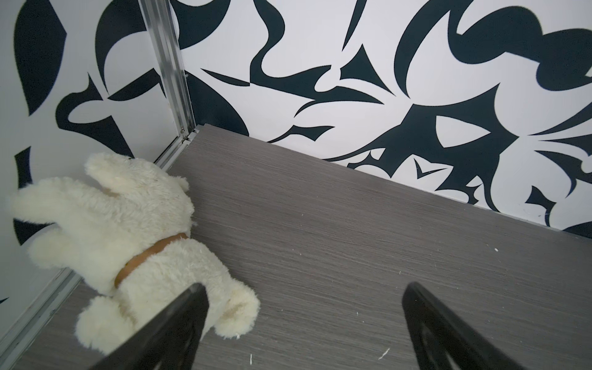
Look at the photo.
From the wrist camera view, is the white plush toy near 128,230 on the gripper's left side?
Yes.
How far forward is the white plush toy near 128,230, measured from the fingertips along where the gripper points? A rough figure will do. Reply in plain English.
Measured along the approach axis, the fingertips are short of the white plush toy near 128,230 by 5 in.
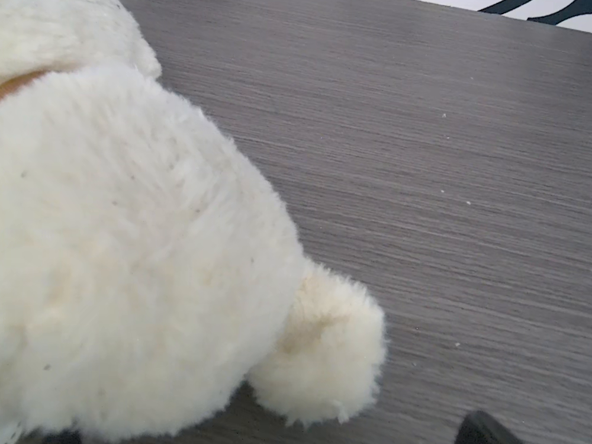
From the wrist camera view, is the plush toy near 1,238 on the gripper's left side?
Yes.
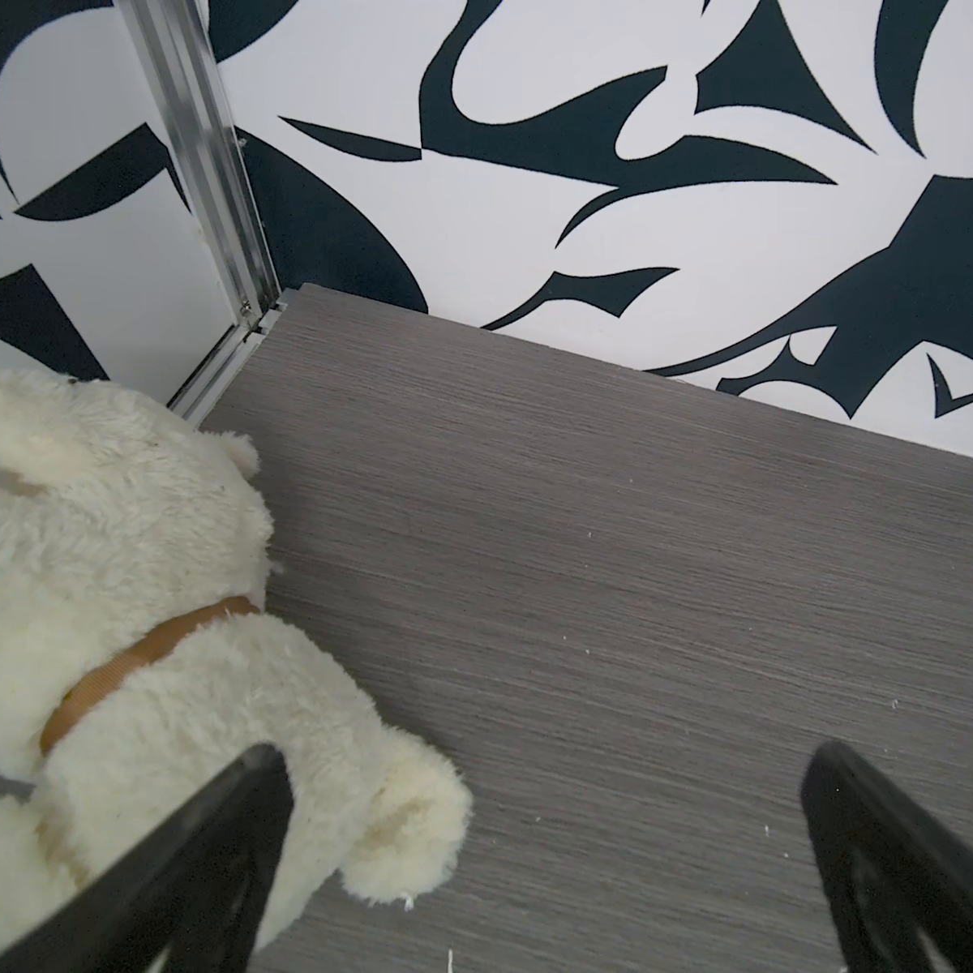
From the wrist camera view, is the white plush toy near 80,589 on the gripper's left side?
Yes.
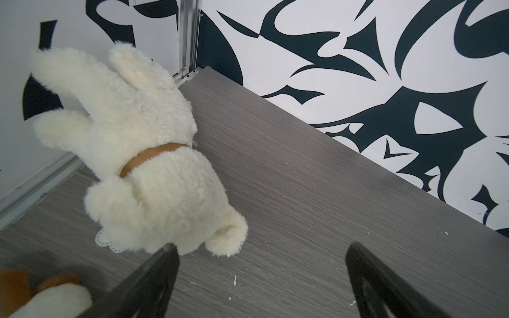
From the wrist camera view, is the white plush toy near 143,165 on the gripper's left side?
Yes.
